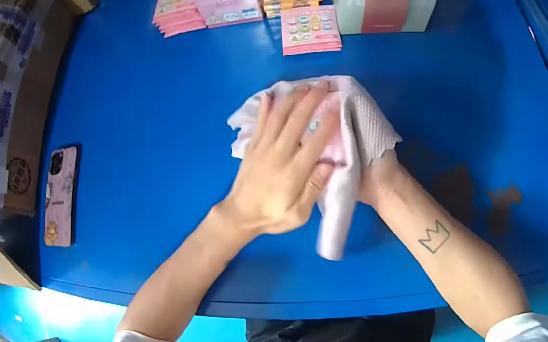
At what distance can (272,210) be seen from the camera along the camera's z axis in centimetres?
28.3

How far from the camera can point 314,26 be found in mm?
374

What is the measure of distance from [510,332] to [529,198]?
190 millimetres

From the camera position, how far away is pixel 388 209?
0.278 metres

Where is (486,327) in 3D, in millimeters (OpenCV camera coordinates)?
(220, 166, 221)

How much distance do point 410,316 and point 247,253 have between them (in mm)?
381

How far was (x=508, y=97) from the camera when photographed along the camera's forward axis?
0.314m

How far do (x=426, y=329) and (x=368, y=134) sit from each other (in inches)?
18.95

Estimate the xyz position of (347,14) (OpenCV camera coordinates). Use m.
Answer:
(0.090, -0.211, 0.346)

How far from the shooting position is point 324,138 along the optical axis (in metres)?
0.287

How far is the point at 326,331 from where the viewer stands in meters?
0.478

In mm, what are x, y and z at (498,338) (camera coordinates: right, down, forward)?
(220, 168, 197)

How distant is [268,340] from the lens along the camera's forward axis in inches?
19.48

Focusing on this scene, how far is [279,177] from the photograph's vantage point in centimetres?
28.4

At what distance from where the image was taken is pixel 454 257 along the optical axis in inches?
9.50

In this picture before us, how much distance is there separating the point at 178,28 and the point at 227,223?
328 millimetres
